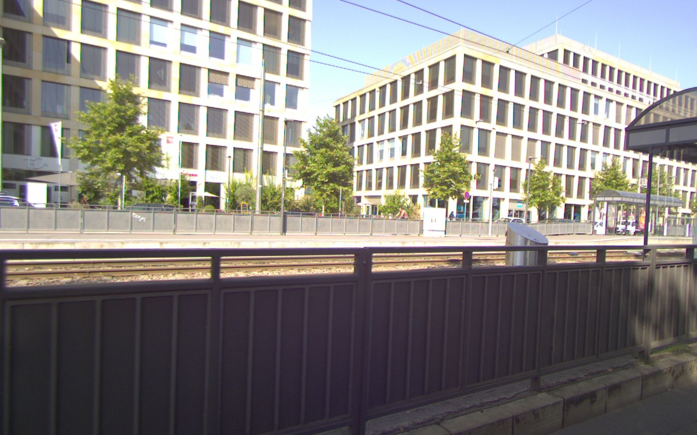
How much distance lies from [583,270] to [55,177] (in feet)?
114

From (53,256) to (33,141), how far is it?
1341 inches

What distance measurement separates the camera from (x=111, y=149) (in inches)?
933

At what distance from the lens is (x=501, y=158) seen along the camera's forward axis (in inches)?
1945

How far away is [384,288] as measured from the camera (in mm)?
5451

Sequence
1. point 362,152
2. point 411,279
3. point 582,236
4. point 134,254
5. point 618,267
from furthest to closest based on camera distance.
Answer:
point 362,152 → point 582,236 → point 134,254 → point 618,267 → point 411,279

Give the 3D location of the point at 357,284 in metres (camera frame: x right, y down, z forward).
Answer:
(0.12, 0.86, 5.58)

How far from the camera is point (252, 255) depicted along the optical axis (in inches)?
468

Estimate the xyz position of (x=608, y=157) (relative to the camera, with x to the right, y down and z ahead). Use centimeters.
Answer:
(3096, -690, 4900)

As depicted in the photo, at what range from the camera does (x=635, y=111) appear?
6.26 meters

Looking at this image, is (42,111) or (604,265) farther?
(42,111)

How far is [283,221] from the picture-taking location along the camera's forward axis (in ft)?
58.0

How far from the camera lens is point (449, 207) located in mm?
45875

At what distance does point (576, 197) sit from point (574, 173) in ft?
10.7

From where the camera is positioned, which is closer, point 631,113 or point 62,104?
point 631,113

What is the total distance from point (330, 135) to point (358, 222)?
43.5 ft

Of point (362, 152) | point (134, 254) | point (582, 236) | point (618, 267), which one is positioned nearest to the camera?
point (618, 267)

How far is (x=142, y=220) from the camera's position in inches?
599

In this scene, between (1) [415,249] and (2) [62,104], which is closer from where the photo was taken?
(1) [415,249]

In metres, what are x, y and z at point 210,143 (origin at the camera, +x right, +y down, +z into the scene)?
(-14.31, -7.40, 44.19)

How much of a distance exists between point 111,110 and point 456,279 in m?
24.0

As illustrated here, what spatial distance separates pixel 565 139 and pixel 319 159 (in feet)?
134

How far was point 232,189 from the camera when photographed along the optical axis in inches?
1577
